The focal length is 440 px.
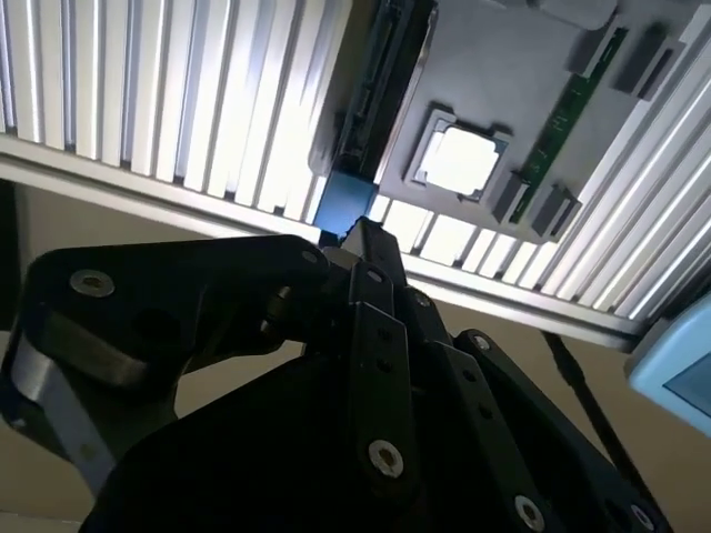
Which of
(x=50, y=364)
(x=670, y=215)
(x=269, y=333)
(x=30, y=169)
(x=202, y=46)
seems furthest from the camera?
(x=670, y=215)

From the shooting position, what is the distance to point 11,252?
1.064 metres

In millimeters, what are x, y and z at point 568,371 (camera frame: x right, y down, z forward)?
(384, 183, 789)

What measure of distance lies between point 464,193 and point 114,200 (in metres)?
0.273

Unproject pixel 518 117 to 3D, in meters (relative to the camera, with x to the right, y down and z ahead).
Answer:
(0.114, -0.108, 0.307)

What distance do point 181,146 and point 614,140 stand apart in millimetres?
323

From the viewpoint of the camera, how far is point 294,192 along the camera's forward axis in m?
0.344

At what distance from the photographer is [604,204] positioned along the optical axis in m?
0.351

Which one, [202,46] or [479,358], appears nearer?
[479,358]

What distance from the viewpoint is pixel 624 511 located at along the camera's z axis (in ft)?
0.251

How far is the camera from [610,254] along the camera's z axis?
1.232 feet

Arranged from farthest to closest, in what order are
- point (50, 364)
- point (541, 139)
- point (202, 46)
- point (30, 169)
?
point (30, 169), point (541, 139), point (202, 46), point (50, 364)

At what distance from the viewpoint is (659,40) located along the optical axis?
0.272 m

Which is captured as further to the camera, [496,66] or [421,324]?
[496,66]

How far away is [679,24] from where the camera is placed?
0.277 metres

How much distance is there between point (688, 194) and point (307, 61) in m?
0.313

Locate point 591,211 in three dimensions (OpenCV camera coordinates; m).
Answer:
(0.191, -0.048, 0.354)

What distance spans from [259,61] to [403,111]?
6.80 inches

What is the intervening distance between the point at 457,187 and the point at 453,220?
1.68 inches

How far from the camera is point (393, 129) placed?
16.8 centimetres

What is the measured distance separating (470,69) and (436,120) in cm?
3.9

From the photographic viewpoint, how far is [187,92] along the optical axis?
30.5 centimetres

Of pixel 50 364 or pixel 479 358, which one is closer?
pixel 50 364
